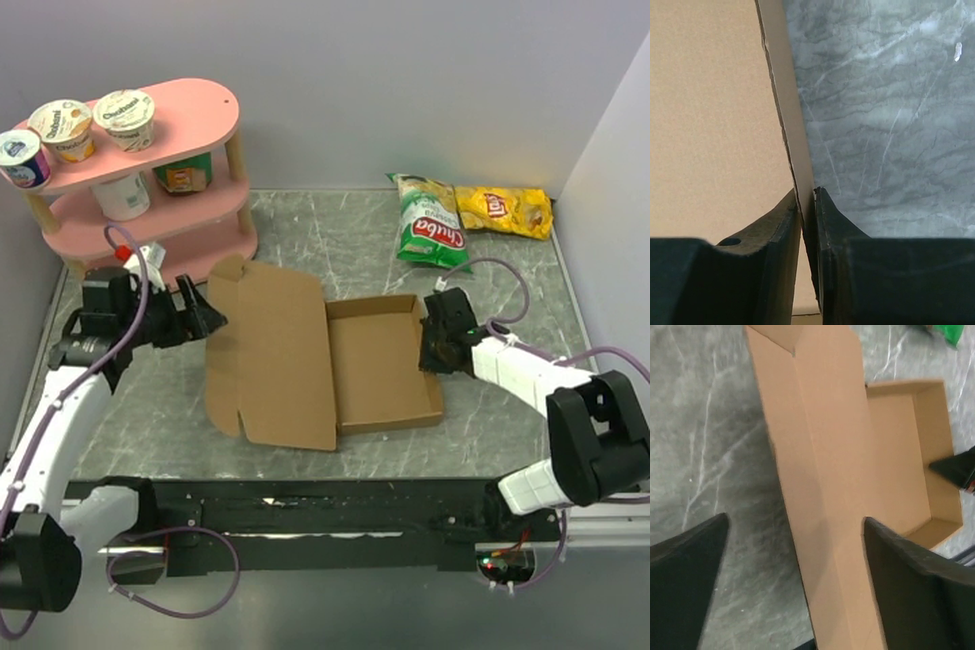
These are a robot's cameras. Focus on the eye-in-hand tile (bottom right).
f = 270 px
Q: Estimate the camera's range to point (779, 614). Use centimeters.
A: 34.0 cm
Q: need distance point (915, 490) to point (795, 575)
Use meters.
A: 0.279 m
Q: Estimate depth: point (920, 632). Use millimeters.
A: 74 mm
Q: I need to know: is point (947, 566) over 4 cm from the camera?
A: yes
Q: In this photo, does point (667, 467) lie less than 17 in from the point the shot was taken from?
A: yes
